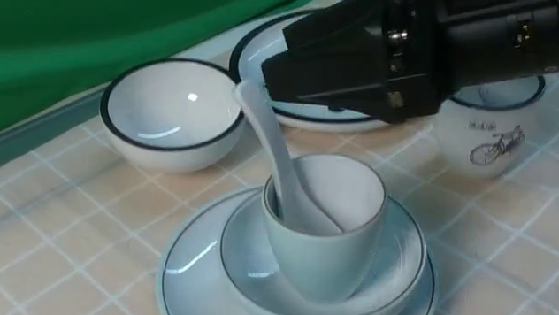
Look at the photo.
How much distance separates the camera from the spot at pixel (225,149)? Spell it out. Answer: Twenty-three inches.
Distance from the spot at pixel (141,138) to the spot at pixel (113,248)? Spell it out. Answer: Four inches.
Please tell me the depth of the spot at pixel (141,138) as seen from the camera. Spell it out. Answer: Twenty-four inches.
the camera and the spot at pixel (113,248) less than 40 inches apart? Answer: Yes.
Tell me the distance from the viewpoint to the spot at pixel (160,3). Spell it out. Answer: Twenty-nine inches.
